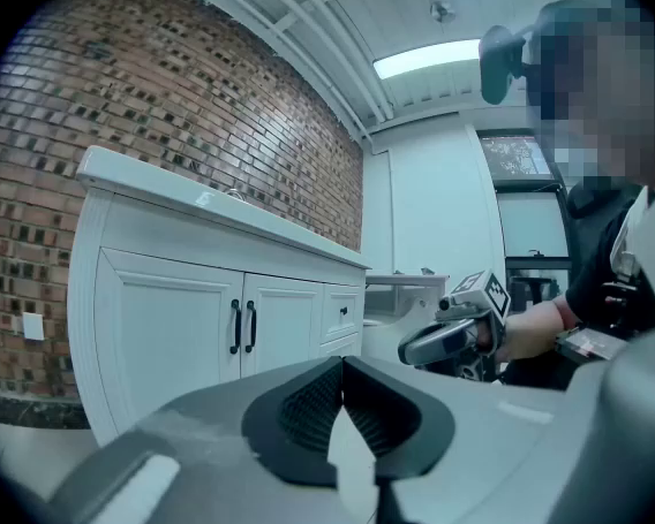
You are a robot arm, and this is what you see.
What is the depth value of the spot at pixel <326, 182>? I need it in m. Answer: About 1.45m
How far back from the lens is the spot at pixel <307, 145>? I need it in m. Answer: About 1.24m
Estimate depth: the spot at pixel <430, 187>. I need it in m. Answer: About 1.72m
